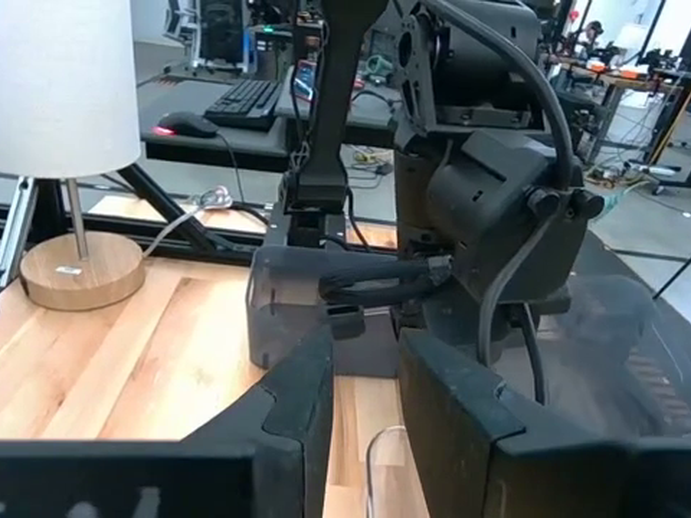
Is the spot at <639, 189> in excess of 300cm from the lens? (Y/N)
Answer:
Y.
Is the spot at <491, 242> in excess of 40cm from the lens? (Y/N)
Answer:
N.
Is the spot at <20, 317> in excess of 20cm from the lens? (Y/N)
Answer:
Y.
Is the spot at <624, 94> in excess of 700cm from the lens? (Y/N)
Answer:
N.
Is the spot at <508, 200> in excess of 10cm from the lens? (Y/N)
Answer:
Y.
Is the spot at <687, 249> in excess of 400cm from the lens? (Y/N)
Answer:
N.
